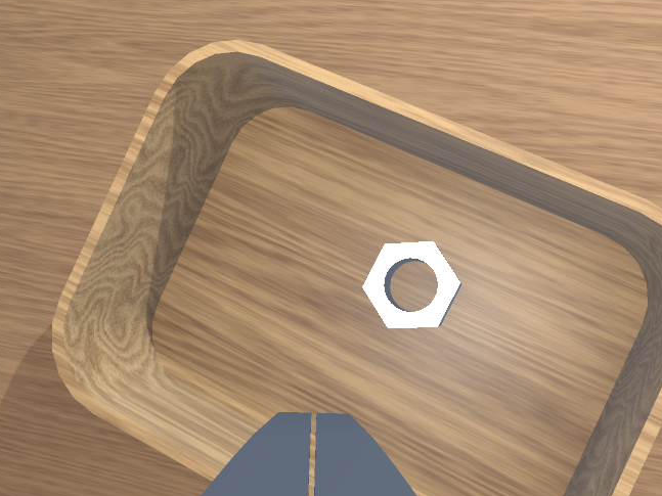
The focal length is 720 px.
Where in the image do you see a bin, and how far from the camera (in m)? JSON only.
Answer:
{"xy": [288, 322], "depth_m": 0.357}

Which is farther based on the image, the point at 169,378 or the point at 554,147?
the point at 169,378

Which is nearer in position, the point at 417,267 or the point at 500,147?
the point at 500,147

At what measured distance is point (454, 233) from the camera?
343 millimetres

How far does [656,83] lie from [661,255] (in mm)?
98

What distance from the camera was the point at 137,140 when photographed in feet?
0.972

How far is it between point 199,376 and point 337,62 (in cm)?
17.4

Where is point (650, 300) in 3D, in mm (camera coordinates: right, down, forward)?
(141, 23, 317)

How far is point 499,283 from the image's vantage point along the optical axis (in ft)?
1.105

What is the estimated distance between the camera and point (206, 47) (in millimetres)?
293

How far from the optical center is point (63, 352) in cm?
29.5

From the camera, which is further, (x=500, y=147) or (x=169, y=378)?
(x=169, y=378)

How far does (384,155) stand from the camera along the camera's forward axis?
35.4 cm

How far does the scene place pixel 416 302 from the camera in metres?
0.344

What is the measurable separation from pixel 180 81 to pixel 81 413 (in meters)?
0.189

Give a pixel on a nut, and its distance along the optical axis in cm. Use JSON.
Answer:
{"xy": [386, 272], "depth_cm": 32.8}

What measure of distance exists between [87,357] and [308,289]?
0.107 meters

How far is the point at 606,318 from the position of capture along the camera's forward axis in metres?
0.325

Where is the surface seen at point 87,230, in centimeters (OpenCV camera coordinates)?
(-13.1, -0.9, 38.9)
